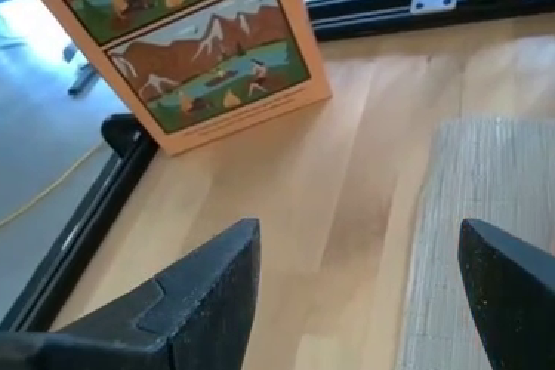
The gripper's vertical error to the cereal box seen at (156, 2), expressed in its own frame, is 4 cm up.
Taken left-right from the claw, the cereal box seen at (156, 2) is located 15 cm left.
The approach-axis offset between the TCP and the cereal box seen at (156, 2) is 33 cm.
